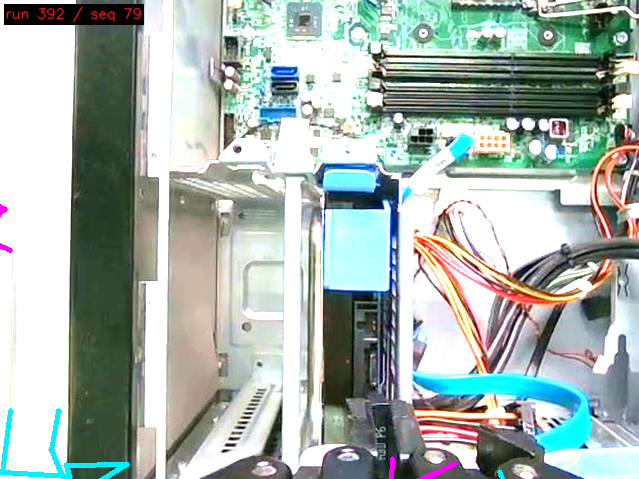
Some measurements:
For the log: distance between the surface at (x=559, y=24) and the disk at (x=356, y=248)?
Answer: 9.0 inches
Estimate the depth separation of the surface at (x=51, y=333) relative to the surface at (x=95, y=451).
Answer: 7.2 inches
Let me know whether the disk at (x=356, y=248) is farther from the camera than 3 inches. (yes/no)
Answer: yes
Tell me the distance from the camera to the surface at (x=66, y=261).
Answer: 13.2 inches
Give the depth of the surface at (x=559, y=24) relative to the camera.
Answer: 11.6 inches
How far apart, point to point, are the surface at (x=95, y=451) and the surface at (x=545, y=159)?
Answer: 10.5 inches
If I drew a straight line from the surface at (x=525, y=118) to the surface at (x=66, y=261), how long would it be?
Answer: 11.8 inches
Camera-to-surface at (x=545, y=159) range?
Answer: 11.6 inches
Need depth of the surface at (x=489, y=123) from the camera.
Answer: 11.7 inches
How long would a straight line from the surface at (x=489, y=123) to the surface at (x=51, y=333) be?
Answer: 12.0 inches
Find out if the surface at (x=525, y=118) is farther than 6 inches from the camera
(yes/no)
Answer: yes
